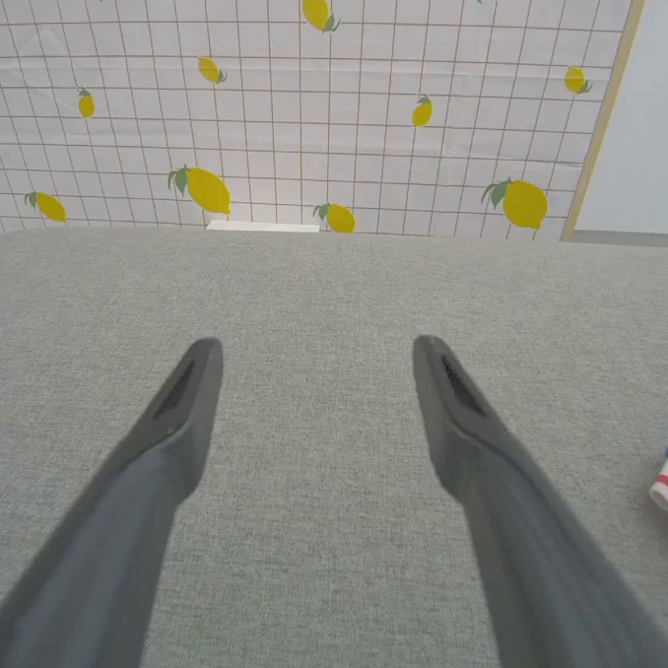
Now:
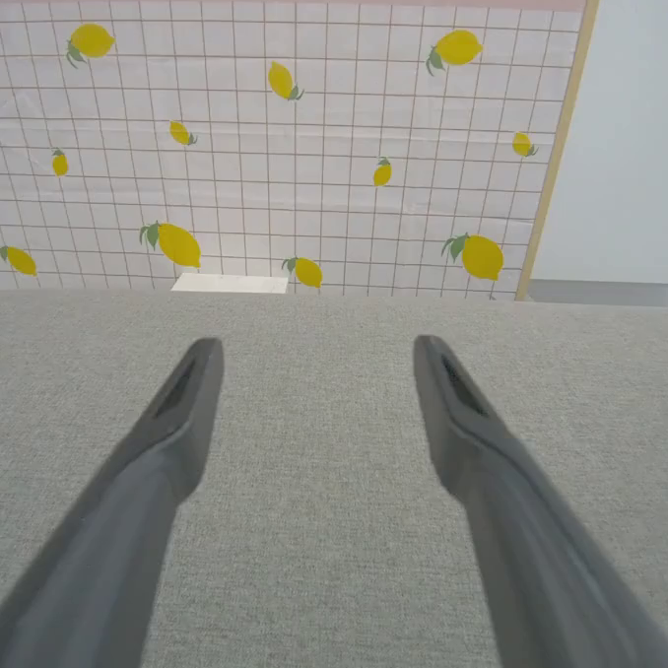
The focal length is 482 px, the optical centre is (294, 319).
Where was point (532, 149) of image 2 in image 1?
[585, 85]
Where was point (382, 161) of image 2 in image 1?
[422, 98]
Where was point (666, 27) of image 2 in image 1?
out of view
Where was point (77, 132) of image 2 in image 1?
[103, 70]
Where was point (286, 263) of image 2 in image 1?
[317, 210]
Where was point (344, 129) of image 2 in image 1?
[382, 64]
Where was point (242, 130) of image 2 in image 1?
[274, 66]
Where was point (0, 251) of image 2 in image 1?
[29, 197]
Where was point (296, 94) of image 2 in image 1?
[331, 25]
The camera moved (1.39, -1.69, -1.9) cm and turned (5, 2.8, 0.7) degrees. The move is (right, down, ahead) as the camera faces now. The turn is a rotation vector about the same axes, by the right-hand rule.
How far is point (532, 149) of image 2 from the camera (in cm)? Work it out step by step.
Match in image 1: (585, 85)
Lens distortion: too large to triangulate
Depth by eye ≈ 83.3 cm
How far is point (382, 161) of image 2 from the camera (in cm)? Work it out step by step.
Match in image 1: (422, 98)
Lens distortion: small
Without the rotation = (422, 98) rotated by (-5, -2.8, -0.7) degrees = (391, 148)
Shift in y = 148 - 161 = -13 px
Pixels from centre = 148 - 319 = -171 px
Depth = (focal length × move down - pixels from centre × move ahead) / shift = (482 × (-1.69) - (-171) × (-1.9)) / (-13) = (-814.58 - 324.9) / (-13) = -1139.48 / (-13) = 87.7 cm
